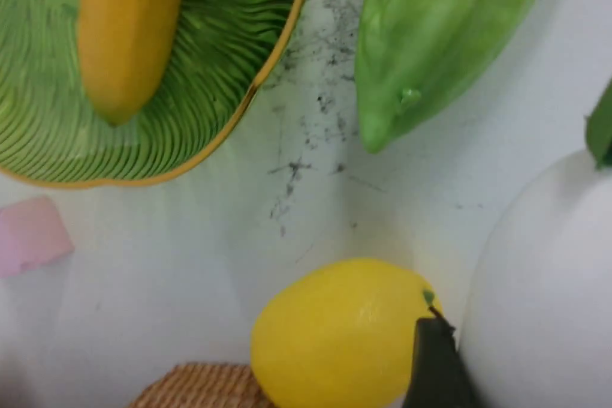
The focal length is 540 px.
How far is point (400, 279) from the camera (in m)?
0.209
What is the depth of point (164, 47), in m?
0.207
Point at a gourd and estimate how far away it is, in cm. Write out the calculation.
Pixel: (127, 27)
Endpoints: (79, 62), (167, 62)
Size in pixels = 167 − 79 = 88 px
True size ≈ 3.3 cm
Depth = focal length × true size / size in pixels = 540 × 3.3 / 88 = 20.2 cm
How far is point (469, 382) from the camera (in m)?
0.093
